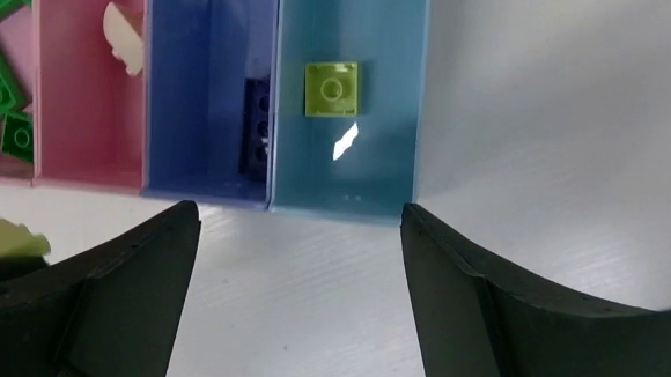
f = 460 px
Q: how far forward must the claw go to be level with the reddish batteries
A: I'd need a view that shows the reddish batteries, and this one doesn't.
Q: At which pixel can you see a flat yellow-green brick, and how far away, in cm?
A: 332,89, 27.0 centimeters
